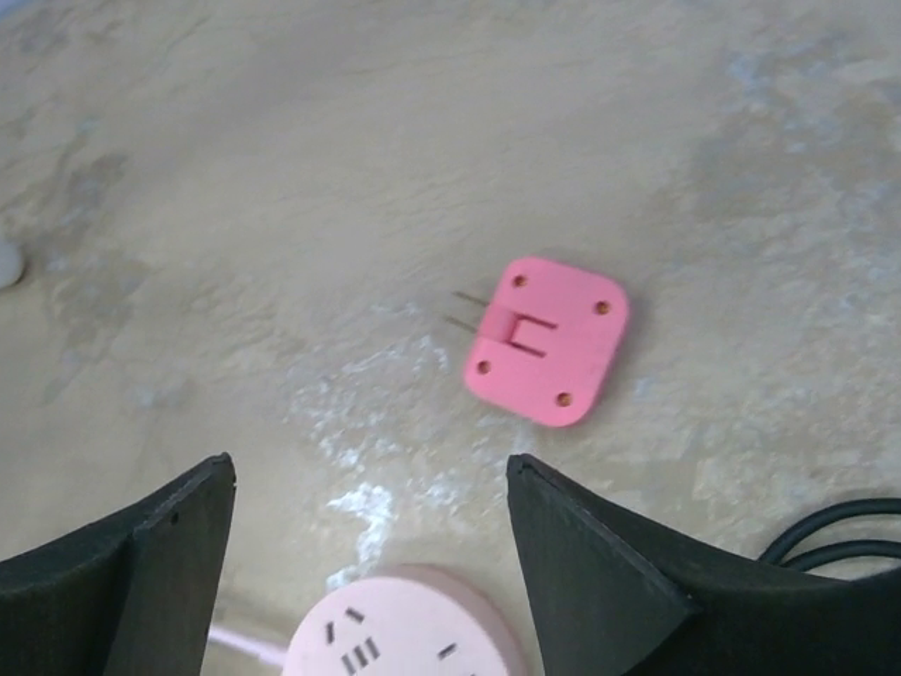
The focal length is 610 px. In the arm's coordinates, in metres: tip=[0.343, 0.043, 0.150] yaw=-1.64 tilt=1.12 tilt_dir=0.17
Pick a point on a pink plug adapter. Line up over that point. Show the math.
Pink plug adapter: pixel (555, 316)
Spot straight below the gripper: (507, 475)
Error right in the picture: about 0.028 m
Error up in the picture: about 0.064 m
Picture right, in the arm's axes = (cos(yaw), sin(yaw)) = (cos(-1.64), sin(-1.64)) = (-0.069, -0.998)
Picture up, in the arm's axes = (-sin(yaw), cos(yaw)) = (0.998, -0.069)
Move = error right * picture right + error up * picture up = 0.028 * (-0.069, -0.998) + 0.064 * (0.998, -0.069) = (0.062, -0.032) m
Target = tip + move = (0.343, 0.043) + (0.062, -0.032) = (0.405, 0.011) m
Length of the move = sqrt(0.062^2 + (-0.032)^2) = 0.070 m
Lined up to begin with (within 0.02 m)? 0.070 >= 0.02, so no
